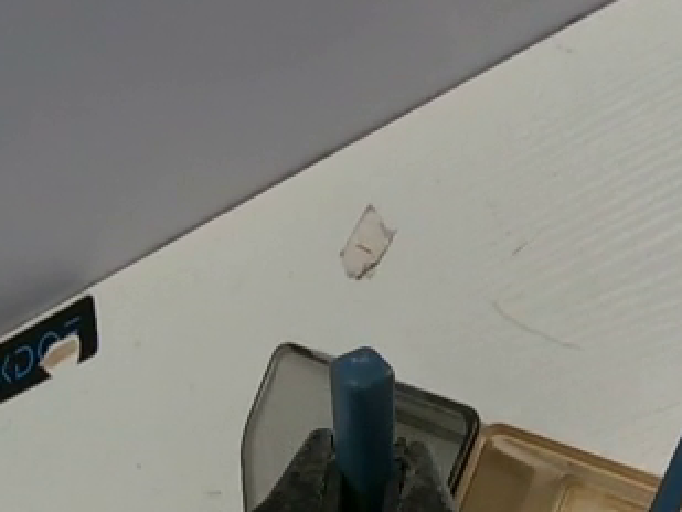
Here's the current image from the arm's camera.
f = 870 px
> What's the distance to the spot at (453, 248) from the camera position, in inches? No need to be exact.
Approximately 14 in.
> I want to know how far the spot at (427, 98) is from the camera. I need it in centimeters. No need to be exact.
Looks like 38 cm.
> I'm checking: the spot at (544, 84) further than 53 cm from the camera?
No.
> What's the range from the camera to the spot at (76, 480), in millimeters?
The spot at (76, 480) sits about 411 mm away.
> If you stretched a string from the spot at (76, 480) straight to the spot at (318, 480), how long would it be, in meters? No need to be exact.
It's about 0.33 m.
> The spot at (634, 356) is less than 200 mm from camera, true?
No.
